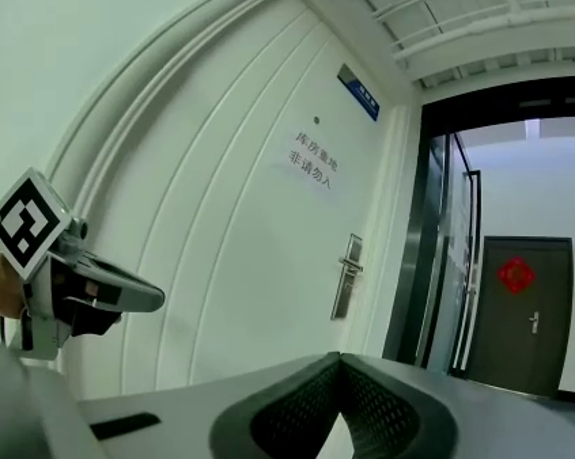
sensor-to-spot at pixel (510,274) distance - 1.754 m
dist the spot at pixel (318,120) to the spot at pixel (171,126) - 0.463 m
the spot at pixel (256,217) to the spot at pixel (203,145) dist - 0.216 m
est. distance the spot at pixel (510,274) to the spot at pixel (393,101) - 2.918 m
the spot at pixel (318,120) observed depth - 0.688 m
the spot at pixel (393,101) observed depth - 1.007 m
